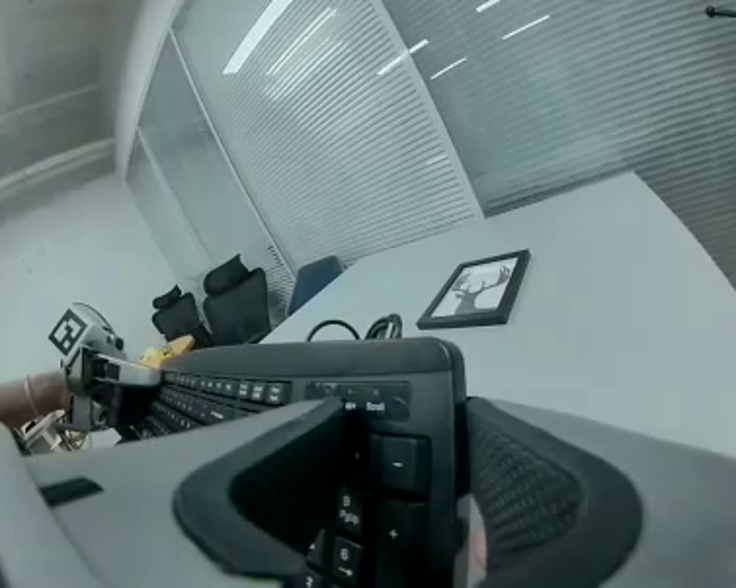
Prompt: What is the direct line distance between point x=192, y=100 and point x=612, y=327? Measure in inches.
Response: Approximately 78.7 inches.

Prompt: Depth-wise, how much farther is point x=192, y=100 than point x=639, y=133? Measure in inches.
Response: Approximately 34.0 inches.

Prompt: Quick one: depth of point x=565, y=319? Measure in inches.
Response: Approximately 12.0 inches.

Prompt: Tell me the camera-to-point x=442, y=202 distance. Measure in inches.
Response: Approximately 35.0 inches.

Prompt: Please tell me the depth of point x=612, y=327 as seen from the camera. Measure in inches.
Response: Approximately 9.9 inches.

